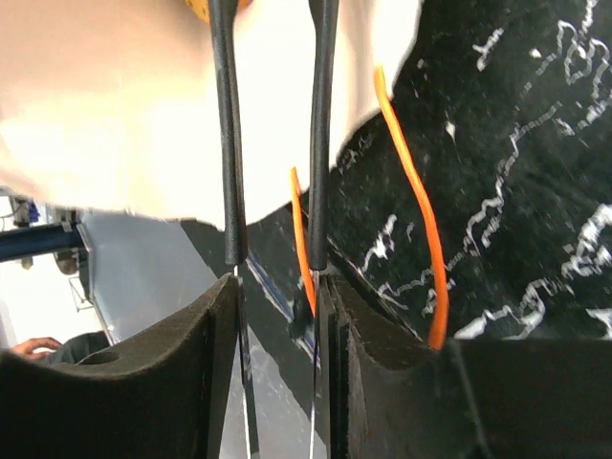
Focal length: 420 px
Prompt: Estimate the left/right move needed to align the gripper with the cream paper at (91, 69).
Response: left: 0.088 m

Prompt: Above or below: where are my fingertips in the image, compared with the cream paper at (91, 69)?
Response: below

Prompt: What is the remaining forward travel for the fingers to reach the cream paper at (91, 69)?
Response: approx. 0.101 m

